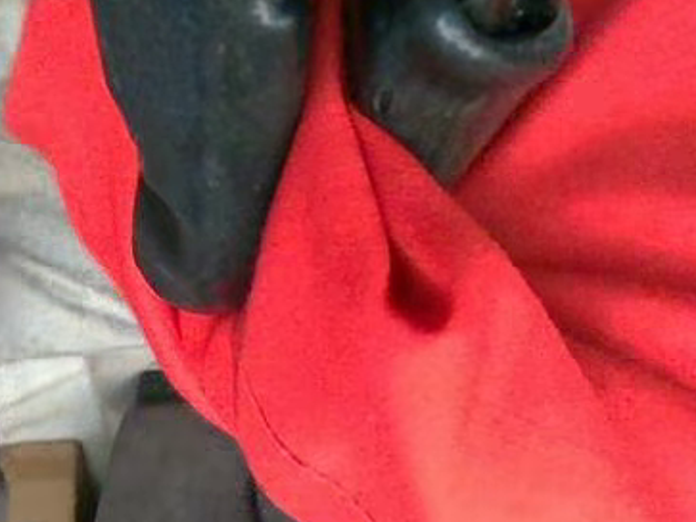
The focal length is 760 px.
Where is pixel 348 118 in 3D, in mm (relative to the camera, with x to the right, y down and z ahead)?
(0, -12, 63)

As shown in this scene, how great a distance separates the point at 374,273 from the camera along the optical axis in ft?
0.20

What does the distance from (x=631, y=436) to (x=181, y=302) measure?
0.05 meters

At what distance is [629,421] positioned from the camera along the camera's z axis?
3.39 inches

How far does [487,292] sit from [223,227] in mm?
23

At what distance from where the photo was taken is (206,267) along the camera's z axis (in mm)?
71

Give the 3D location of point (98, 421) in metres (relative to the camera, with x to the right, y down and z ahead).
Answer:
(-0.393, 0.252, 1.148)

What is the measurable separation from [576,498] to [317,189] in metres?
0.04

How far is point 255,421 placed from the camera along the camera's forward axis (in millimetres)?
72

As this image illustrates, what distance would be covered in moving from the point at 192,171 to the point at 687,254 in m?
0.06

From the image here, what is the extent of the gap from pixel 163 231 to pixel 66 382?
1.09 m

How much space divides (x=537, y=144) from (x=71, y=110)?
61 millimetres

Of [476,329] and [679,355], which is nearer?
[476,329]

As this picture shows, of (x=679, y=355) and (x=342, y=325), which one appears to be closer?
(x=342, y=325)

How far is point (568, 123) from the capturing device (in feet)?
0.32

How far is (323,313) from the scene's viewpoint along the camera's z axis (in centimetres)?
6.4

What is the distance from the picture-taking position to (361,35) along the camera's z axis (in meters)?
0.06

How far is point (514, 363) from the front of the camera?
6.5 centimetres

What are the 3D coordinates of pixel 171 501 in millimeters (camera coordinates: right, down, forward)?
(-221, 303, 915)

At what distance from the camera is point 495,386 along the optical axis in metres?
0.07
